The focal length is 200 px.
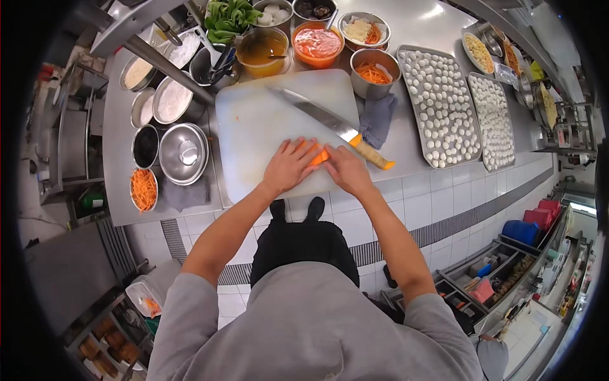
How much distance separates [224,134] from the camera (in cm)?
48.5

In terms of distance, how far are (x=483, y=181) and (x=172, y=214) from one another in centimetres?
248.0

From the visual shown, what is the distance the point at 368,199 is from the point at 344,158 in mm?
109

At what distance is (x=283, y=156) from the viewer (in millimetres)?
466

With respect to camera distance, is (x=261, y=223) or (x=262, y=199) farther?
(x=261, y=223)

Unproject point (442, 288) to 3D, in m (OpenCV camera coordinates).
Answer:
(1.095, 0.866, 1.217)

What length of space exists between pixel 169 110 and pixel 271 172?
379mm

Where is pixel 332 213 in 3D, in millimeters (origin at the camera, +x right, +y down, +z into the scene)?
(134, 193, 1396)

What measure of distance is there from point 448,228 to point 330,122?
1757mm

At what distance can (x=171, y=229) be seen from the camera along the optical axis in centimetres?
129.8

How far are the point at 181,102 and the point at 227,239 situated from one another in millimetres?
436

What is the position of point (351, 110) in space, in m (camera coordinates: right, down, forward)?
(0.103, -0.207, 0.493)

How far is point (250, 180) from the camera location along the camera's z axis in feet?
1.67

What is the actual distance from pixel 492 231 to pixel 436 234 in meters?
0.94

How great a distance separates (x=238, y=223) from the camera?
1.240 feet

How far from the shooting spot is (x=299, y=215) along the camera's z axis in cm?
137.4

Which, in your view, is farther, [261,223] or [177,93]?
[261,223]

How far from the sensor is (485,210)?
151.9 centimetres

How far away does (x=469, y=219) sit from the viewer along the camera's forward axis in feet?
4.97

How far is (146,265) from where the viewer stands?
4.050ft
